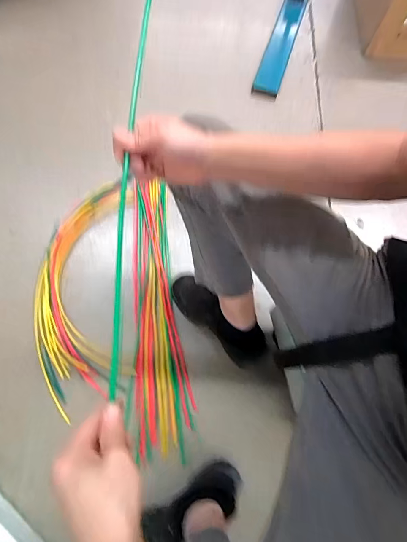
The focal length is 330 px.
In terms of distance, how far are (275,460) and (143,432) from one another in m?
0.29

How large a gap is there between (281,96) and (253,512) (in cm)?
108.2

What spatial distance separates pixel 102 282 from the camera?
0.86 metres

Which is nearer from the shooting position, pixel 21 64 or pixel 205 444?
pixel 205 444

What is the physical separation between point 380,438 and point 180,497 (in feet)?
1.36

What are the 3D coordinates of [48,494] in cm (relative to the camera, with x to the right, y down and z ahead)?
(-30.8, 44.5, 65.2)

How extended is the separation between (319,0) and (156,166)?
60.28 inches

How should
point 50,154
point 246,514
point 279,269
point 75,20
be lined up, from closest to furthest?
point 279,269 < point 246,514 < point 50,154 < point 75,20

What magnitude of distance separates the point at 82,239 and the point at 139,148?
54.4 centimetres

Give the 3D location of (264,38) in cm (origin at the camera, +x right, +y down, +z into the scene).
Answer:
(26.3, -101.3, 142.5)

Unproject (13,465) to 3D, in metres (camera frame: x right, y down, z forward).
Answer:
(-0.402, 0.413, 0.695)

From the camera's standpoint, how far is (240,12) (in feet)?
4.55

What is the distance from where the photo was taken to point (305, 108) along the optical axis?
102.5 centimetres

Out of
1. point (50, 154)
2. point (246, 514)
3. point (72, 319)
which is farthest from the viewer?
point (50, 154)

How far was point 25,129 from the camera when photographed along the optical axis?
3.385ft

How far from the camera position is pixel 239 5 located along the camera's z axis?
1.37 meters

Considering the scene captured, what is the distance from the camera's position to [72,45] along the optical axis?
1.22 m

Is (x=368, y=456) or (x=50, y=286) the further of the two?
(x=50, y=286)

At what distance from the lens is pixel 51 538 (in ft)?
1.96

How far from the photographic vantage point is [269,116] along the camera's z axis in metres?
1.02

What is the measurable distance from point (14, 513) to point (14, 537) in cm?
3.9

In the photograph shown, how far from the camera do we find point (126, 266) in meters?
0.82
